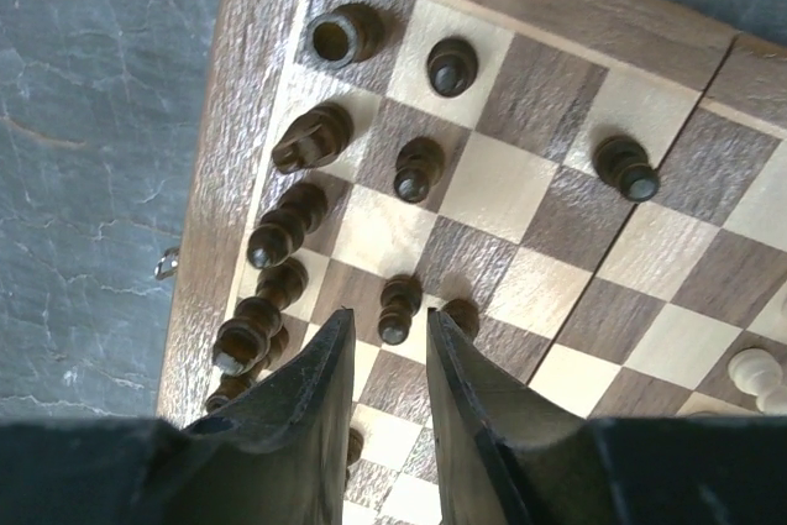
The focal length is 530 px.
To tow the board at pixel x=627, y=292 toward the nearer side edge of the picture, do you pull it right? yes
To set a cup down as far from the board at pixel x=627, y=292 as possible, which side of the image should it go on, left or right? left
